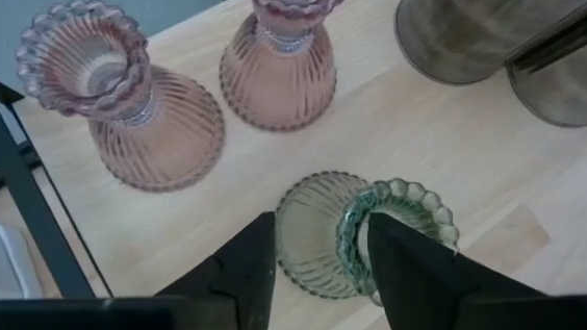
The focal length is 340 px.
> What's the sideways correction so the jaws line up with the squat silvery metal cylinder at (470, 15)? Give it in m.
0.074 m to the right.
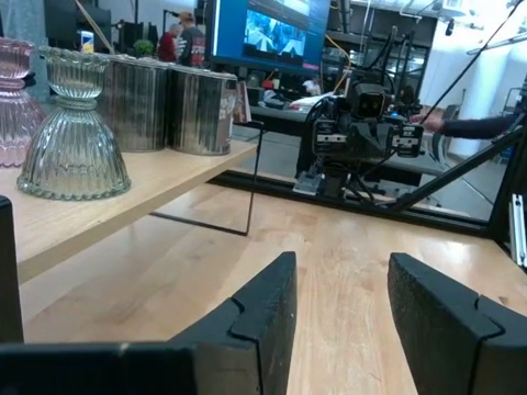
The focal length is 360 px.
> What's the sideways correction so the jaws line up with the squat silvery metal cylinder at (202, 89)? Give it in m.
0.124 m to the left.
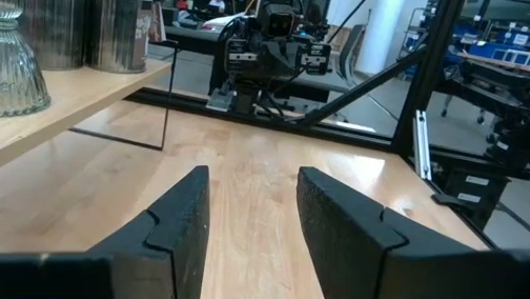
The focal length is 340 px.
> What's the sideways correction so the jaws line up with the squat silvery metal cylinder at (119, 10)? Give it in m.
0.124 m to the left.
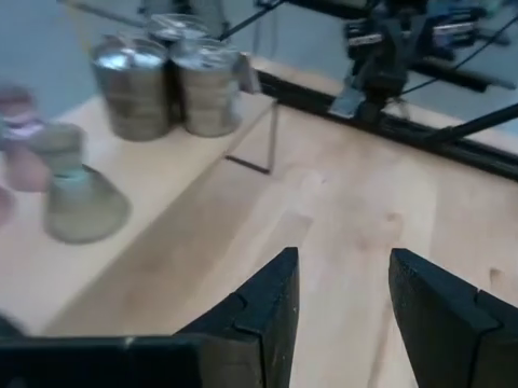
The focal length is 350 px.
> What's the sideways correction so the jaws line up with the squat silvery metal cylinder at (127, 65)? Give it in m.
0.199 m to the left.
